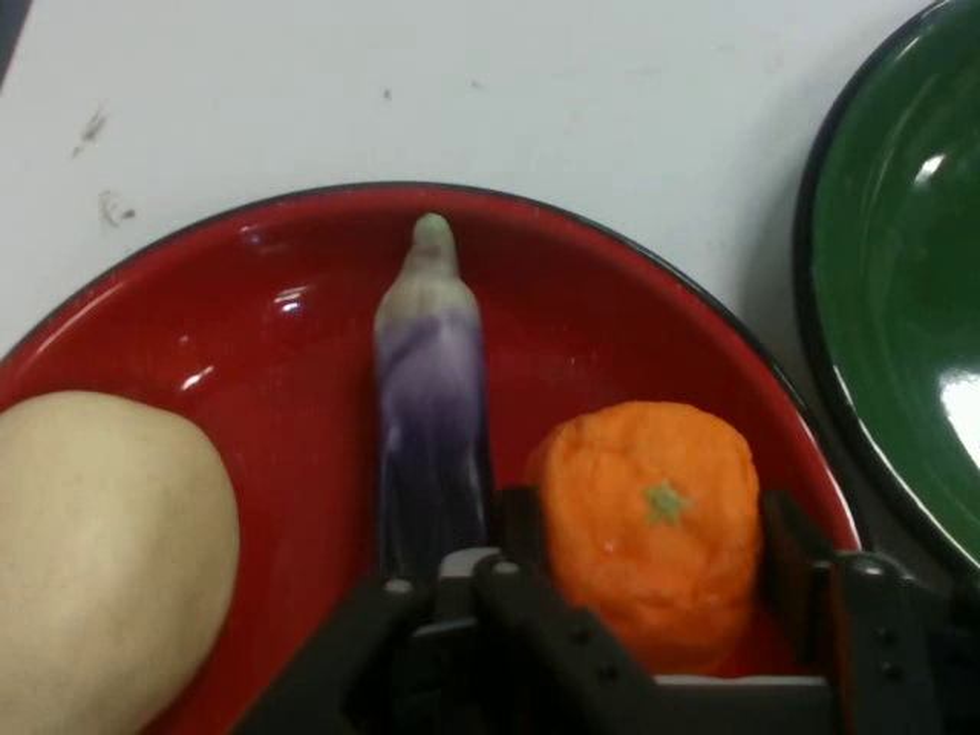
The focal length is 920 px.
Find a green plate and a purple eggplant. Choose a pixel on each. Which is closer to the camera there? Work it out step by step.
Green plate: at (890, 195), depth ≈ 25.8 cm
Purple eggplant: at (437, 478), depth ≈ 22.4 cm
Depths: 22.4 < 25.8
Closer: purple eggplant
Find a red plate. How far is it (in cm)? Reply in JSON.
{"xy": [233, 325], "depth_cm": 27.2}
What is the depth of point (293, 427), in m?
0.268
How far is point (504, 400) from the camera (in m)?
0.259
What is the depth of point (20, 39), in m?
0.345
